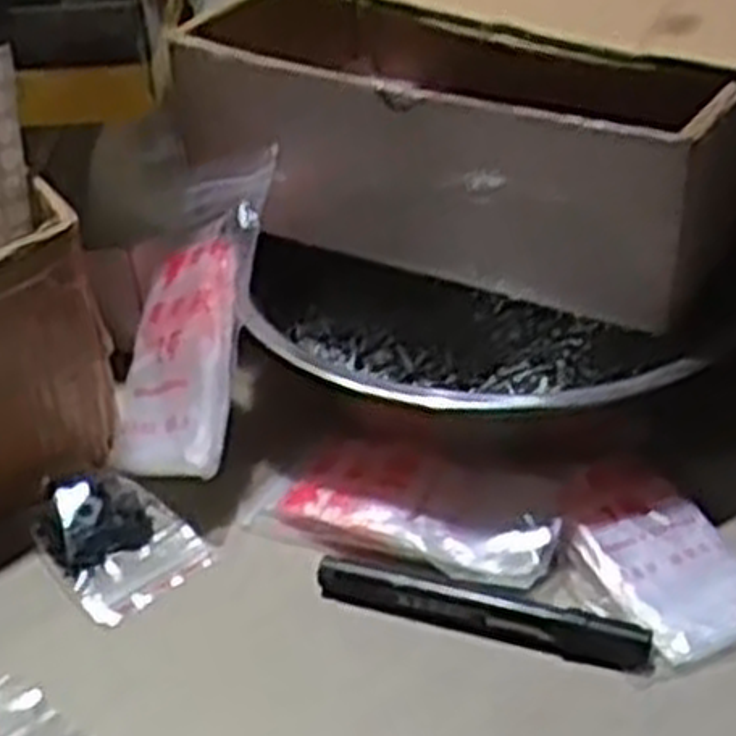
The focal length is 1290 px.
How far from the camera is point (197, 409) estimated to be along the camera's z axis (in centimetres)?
56.5

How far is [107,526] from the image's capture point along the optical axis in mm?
553

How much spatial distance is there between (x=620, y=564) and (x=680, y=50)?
0.225 meters

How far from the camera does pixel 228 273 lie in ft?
1.915

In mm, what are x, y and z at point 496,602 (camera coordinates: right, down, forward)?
(50, 92, 499)

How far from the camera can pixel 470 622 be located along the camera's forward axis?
19.55 inches

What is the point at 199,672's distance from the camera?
48.6cm

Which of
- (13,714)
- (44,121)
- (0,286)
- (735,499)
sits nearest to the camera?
(13,714)

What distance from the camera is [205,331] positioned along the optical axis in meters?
0.576

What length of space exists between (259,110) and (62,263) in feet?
0.399

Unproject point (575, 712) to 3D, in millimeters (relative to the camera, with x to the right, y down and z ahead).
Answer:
(76, 126, 461)

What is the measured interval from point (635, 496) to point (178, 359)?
8.25 inches

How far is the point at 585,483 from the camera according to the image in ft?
1.790

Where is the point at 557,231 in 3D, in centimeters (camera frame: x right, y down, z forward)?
(8.0, -5.7, 54.8)

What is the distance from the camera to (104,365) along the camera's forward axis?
58.9 cm

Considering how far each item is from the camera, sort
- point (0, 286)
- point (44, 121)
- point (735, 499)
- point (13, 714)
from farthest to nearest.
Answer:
point (44, 121) > point (735, 499) > point (0, 286) > point (13, 714)

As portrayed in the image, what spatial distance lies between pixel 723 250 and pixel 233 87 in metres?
0.236

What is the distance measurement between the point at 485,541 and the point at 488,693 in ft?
0.249

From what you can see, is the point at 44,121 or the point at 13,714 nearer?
the point at 13,714

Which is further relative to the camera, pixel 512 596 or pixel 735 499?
pixel 735 499

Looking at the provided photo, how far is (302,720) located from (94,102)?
1.245 ft

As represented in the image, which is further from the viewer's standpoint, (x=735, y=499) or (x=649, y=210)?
(x=735, y=499)

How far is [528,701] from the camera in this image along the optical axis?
465 mm
